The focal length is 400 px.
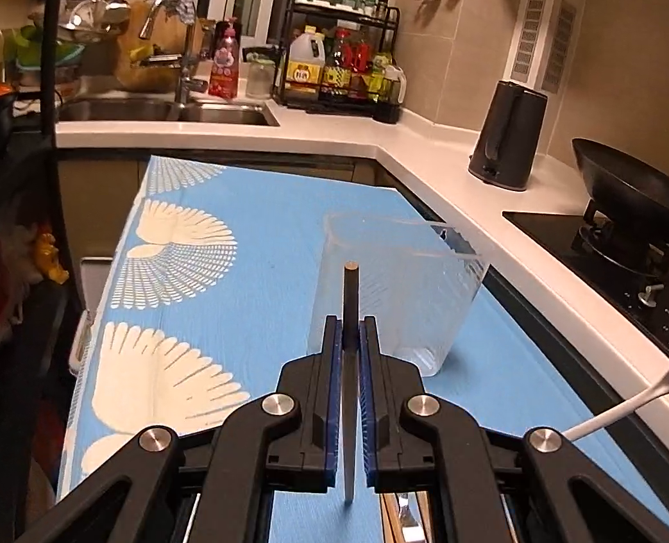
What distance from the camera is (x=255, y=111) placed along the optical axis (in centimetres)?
118.9

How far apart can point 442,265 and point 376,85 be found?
1147 millimetres

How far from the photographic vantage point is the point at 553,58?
3.010ft

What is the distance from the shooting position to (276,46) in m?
1.303

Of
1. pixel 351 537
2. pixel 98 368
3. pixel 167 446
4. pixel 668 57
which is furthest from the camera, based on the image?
pixel 668 57

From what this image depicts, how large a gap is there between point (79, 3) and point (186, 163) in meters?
0.955

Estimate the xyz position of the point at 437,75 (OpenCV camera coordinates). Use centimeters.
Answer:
(30.8, -58.6, 105.5)

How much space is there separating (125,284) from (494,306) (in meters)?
0.483

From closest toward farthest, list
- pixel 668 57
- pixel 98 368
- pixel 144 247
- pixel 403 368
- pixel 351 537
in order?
1. pixel 403 368
2. pixel 351 537
3. pixel 98 368
4. pixel 144 247
5. pixel 668 57

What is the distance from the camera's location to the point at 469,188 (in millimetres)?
803

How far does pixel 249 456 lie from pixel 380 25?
148.8cm

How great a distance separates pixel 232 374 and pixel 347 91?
117.0cm

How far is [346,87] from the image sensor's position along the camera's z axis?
1257 mm

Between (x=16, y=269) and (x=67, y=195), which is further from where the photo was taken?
(x=67, y=195)

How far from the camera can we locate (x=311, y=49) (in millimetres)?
1153

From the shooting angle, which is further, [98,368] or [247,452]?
[98,368]

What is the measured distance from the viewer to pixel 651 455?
12.23 inches

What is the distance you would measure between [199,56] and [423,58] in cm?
74.3

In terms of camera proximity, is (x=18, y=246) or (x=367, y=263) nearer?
(x=367, y=263)

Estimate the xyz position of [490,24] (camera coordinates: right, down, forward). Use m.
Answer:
(0.467, -0.732, 0.948)

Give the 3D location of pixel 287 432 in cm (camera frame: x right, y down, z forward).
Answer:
(-1.0, 3.4, 7.8)

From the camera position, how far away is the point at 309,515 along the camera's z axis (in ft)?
0.839

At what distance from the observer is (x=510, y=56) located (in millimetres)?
1015
